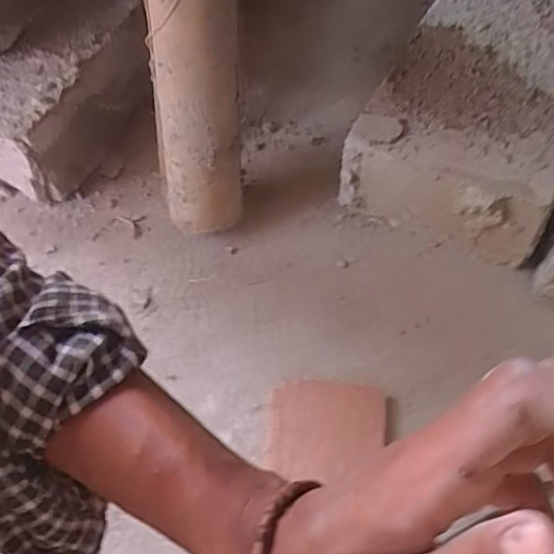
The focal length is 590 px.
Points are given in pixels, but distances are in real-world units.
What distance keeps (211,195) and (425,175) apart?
20.7 centimetres

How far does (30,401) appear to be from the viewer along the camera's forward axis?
0.25 m

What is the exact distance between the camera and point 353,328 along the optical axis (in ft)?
1.86

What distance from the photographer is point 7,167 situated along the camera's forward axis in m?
0.64

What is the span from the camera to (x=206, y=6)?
1.571 ft

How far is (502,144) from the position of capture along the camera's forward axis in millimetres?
559

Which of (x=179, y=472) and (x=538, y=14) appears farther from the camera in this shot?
(x=538, y=14)

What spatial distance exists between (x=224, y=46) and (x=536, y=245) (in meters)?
0.34

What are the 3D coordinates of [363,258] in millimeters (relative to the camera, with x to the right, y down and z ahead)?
(92, -19, 614)

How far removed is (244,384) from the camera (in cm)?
54.1

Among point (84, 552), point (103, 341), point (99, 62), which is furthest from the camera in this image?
point (99, 62)

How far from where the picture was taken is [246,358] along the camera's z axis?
1.818 ft

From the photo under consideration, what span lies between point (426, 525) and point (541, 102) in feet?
1.72

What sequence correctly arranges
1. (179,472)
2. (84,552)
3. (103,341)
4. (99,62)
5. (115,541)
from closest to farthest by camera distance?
(179,472) < (103,341) < (84,552) < (115,541) < (99,62)

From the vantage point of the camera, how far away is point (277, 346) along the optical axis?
22.07 inches

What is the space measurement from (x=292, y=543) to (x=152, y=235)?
483 mm

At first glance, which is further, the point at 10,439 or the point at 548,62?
the point at 548,62

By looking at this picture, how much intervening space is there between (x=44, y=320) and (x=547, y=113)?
1.707 ft

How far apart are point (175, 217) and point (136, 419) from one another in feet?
1.27

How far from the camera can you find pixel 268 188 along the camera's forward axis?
0.67 m

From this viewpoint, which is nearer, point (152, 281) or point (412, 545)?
point (412, 545)

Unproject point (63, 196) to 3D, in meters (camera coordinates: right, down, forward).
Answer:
(-0.241, -0.091, 0.675)

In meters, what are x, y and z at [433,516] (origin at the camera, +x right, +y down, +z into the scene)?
(0.049, 0.074, 0.180)
